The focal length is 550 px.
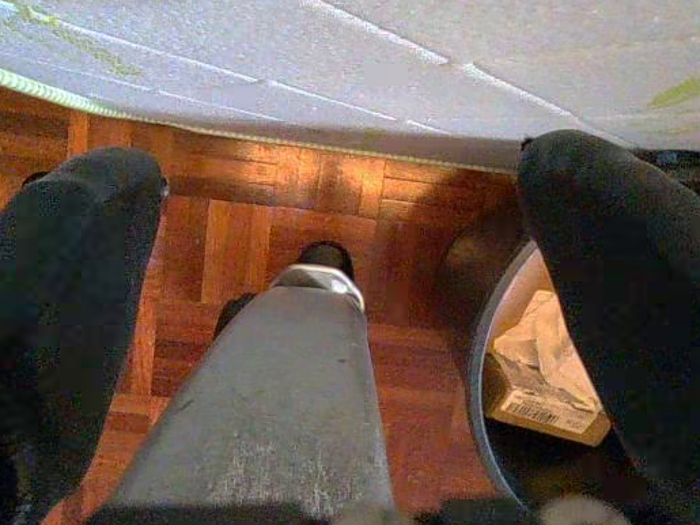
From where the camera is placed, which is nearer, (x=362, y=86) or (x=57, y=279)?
(x=57, y=279)

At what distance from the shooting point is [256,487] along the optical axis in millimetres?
119

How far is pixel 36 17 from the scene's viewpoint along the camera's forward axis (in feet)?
0.702

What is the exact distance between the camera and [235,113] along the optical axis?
41.6 centimetres

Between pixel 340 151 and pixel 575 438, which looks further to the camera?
pixel 340 151

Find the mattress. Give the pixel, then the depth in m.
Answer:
(450,21), 0.165 m

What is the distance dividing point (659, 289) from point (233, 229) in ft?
1.977

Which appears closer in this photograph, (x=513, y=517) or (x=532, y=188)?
(x=513, y=517)

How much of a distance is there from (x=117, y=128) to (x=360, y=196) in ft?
0.957

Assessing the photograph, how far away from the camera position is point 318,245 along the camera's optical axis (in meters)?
0.627

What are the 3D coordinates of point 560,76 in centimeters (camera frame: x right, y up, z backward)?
(8.4, 7.4, -21.6)

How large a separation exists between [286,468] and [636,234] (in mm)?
89

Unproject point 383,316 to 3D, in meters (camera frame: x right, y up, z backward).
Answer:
(0.040, -0.063, -0.659)

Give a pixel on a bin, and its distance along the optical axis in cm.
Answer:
(487,321), 37.7 cm

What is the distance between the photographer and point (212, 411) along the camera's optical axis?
0.142 meters

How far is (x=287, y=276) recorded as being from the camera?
0.371 metres

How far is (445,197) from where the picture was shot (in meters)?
0.633

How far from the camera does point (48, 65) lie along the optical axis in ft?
1.047

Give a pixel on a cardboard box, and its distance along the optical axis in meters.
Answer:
(540, 404), 0.487 meters

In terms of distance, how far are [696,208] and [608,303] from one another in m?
0.017
